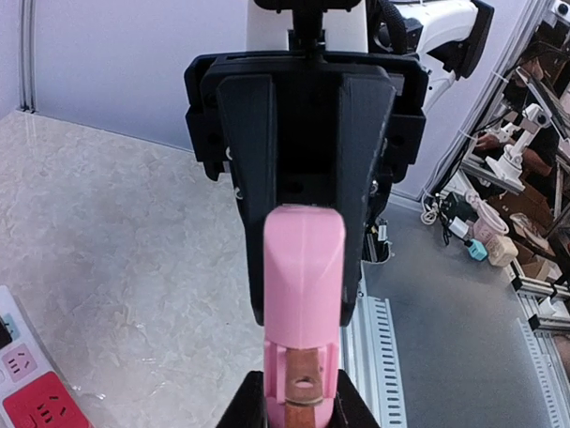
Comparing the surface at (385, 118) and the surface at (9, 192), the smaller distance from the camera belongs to the surface at (385, 118).
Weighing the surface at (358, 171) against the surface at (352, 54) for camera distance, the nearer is the surface at (358, 171).
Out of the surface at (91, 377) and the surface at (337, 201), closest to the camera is the surface at (337, 201).
